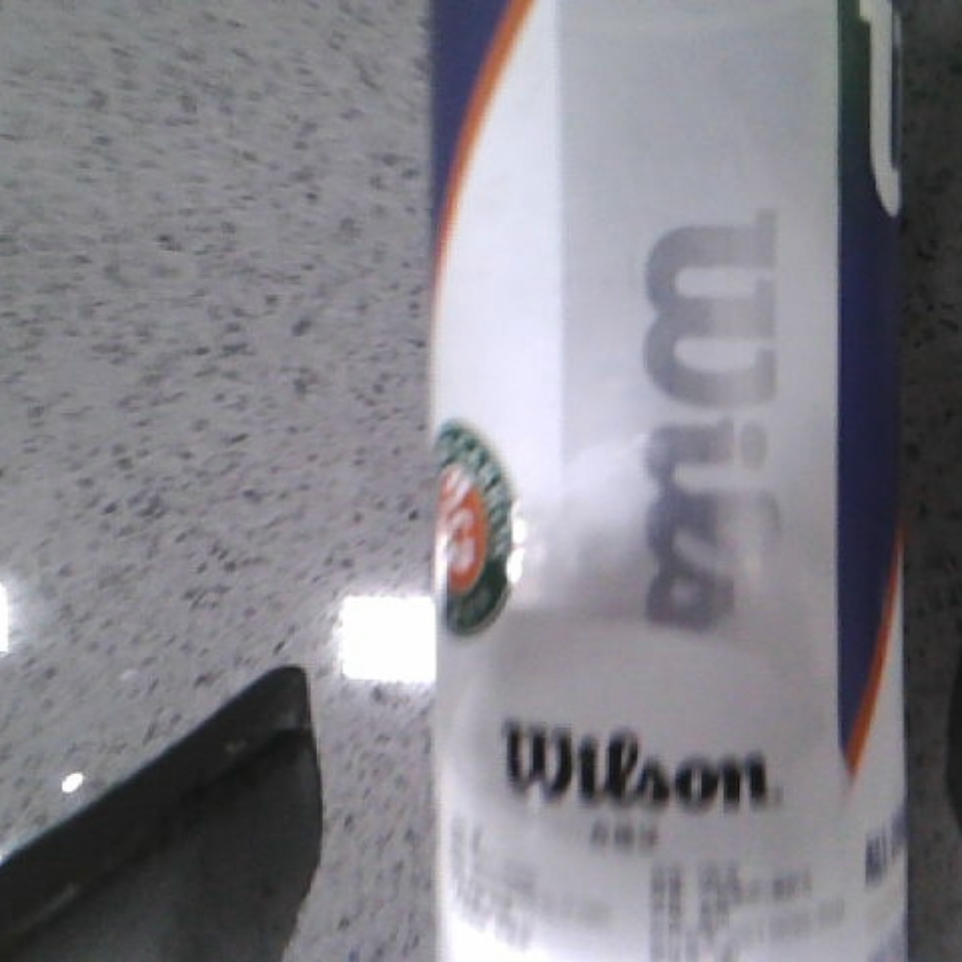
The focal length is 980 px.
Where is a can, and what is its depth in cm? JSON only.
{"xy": [672, 770], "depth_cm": 12.5}
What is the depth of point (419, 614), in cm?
20.7
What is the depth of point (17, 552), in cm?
22.7
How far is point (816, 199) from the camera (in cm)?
12.7
